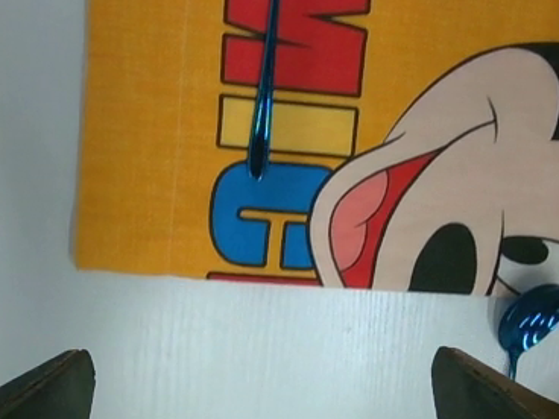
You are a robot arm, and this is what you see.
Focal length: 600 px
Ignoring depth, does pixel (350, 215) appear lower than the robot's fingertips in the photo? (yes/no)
no

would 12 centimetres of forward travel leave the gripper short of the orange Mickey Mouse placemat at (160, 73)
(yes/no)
yes

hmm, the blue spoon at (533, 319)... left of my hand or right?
right

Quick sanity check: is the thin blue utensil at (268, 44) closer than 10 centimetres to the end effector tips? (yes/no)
no

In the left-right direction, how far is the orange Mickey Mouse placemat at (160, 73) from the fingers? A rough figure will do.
5 centimetres to the left

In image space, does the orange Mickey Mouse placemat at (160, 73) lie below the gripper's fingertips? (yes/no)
no

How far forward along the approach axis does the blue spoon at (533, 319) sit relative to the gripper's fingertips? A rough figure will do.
13 centimetres

